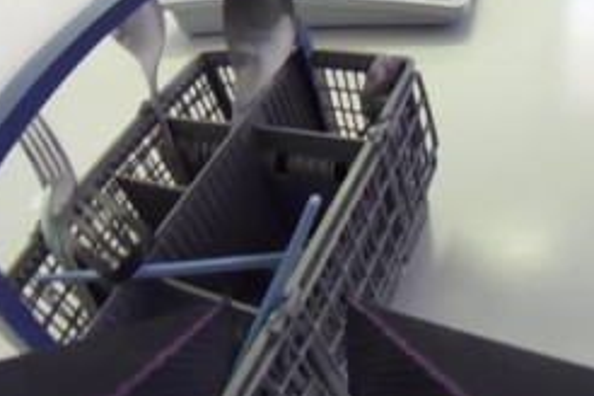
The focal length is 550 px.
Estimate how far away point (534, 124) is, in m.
0.387
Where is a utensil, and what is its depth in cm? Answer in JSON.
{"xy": [257, 1], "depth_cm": 26.4}
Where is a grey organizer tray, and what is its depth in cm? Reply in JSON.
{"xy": [423, 1], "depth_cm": 48.6}
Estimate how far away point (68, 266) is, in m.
0.248
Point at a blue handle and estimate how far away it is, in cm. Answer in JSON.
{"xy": [1, 126], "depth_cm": 16.9}
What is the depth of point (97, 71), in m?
0.660
